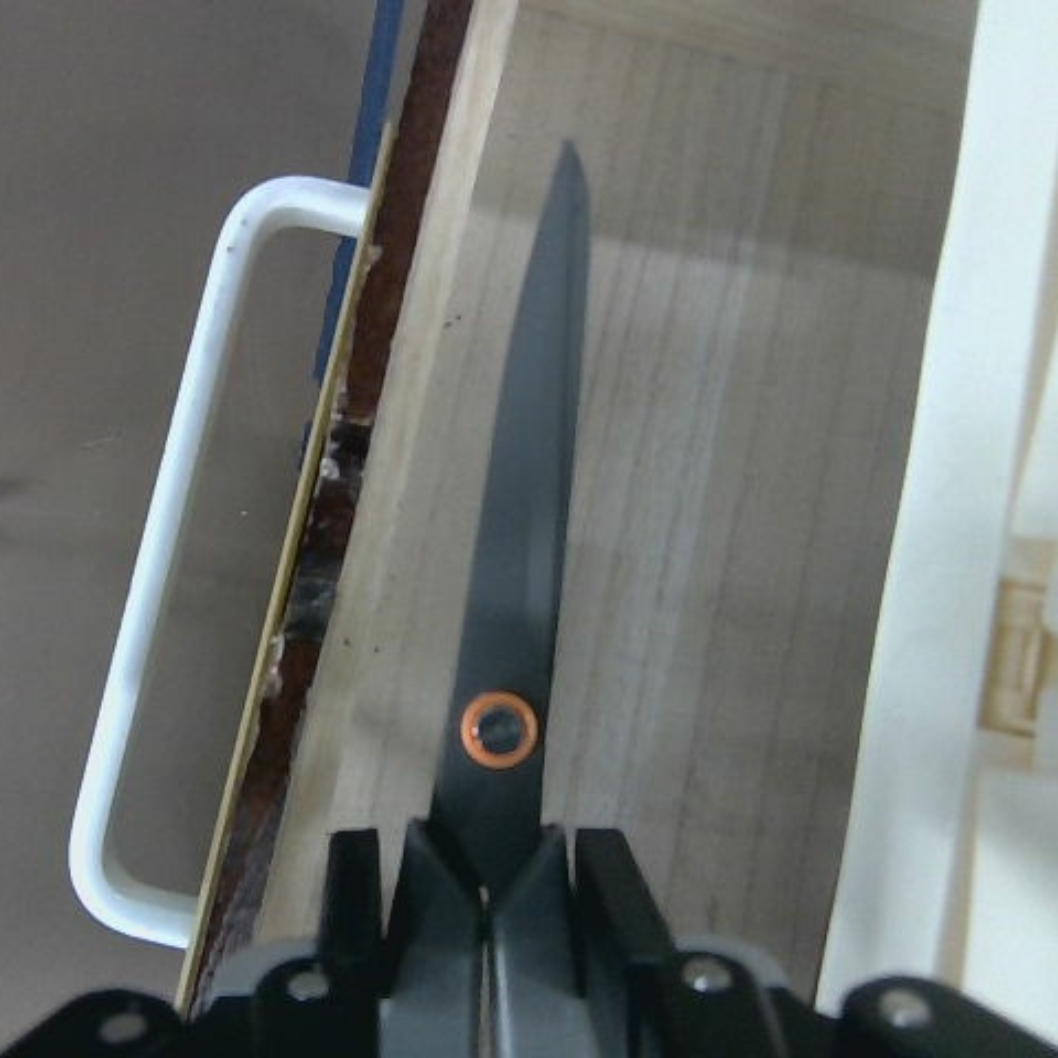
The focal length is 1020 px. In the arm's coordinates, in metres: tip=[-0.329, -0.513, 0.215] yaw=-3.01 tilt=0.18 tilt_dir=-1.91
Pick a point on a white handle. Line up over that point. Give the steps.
White handle: pixel (137, 909)
Where the gripper would land: (475, 898)
Error right in the image ≈ -0.062 m
Error up in the image ≈ -0.019 m
Image right, in the arm's axes = (cos(yaw), sin(yaw)) = (cos(-3.01), sin(-3.01)) = (-0.991, -0.131)
Image up, in the arm's axes = (-sin(yaw), cos(yaw)) = (0.131, -0.991)
Move = error right × image right + error up × image up = -0.062 × (-0.991, -0.131) + (-0.019) × (0.131, -0.991) = (0.059, 0.027) m
Goal = tip + move = (-0.329, -0.513) + (0.059, 0.027) = (-0.270, -0.486) m
Distance to move = √(0.059² + 0.027²) = 0.065 m
Lined up to begin with (within 0.02 m)? 0.065 ≥ 0.02, so no
